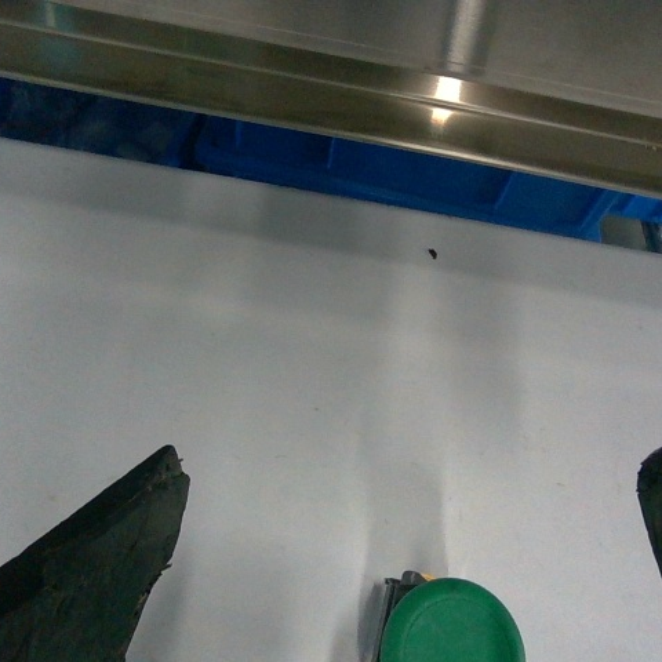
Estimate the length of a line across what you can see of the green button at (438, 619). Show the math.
Physical size ≈ 3.2 cm
Edges: (388, 619), (513, 619)
Size in the image = 513 - 388 = 125 px
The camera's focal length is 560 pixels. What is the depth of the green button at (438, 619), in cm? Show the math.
Distance = focal length · physical size / size in the image = 560 · 3.2 / 125 = 14.3 cm
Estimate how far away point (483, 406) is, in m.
0.25
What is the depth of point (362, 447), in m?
0.23
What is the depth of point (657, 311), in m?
0.28
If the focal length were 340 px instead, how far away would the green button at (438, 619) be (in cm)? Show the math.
Distance = focal length · physical size / size in the image = 340 · 3.2 / 125 = 8.7 cm
